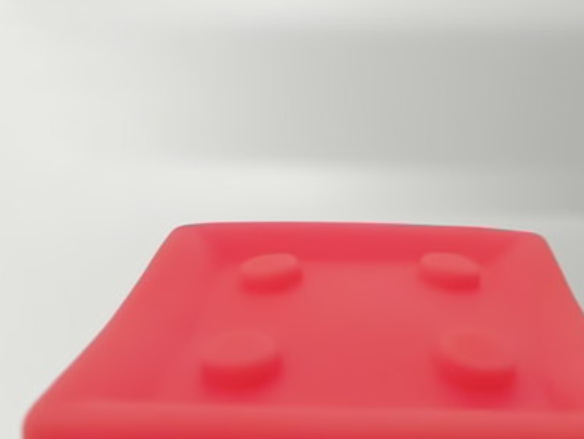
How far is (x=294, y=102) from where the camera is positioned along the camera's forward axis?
0.824 ft

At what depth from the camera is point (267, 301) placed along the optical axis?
86 mm

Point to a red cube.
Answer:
(351, 412)

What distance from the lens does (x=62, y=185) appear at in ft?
0.877

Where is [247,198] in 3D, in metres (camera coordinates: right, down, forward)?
(-0.015, -0.007, 0.262)

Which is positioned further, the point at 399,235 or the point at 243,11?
the point at 243,11

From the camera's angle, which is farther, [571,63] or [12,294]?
[12,294]

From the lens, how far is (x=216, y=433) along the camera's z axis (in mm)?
66

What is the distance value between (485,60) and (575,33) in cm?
2.9

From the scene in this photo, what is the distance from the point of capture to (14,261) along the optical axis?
277 millimetres

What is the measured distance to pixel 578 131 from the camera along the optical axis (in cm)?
24.4

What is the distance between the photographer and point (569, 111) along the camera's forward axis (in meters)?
0.243

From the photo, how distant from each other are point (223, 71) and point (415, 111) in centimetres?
6.4

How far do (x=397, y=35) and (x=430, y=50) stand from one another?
0.012 metres

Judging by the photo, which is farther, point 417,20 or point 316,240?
point 417,20

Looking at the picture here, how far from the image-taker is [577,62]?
0.238 m

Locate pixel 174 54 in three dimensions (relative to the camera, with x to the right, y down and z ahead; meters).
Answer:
(-0.038, -0.053, 0.251)

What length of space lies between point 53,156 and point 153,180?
1.33 inches
